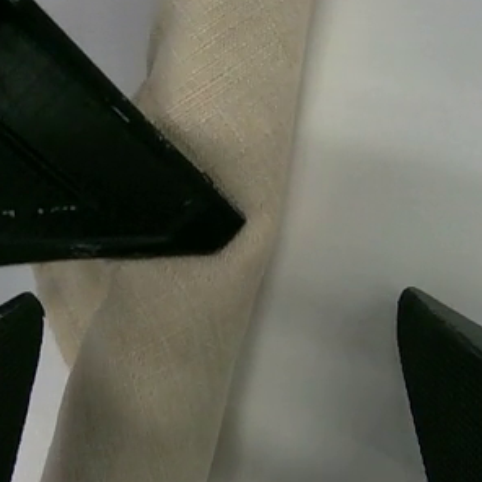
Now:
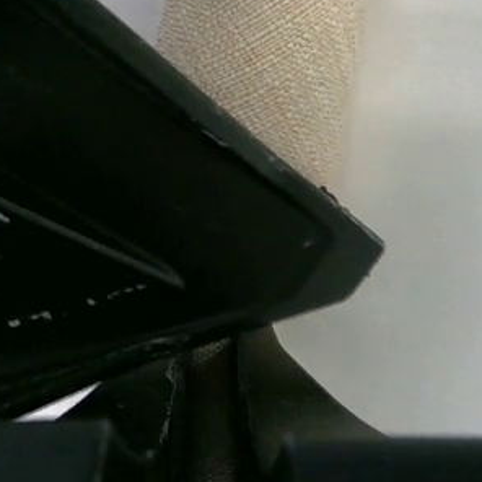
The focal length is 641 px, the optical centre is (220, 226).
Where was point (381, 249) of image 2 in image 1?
moved
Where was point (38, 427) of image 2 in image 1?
on the gripper
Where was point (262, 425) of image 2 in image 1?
on the gripper
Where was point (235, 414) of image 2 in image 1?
on the gripper
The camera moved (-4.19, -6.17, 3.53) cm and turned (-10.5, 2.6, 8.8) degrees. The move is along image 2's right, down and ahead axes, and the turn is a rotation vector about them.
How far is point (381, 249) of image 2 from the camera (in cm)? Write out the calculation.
Same point in image 1: it moved, so can't triangulate
Depth by eye ≈ 10.4 cm
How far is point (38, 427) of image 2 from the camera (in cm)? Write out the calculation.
Same point in image 1: it moves with the camera, so can't triangulate
Depth by eye ≈ 3.5 cm
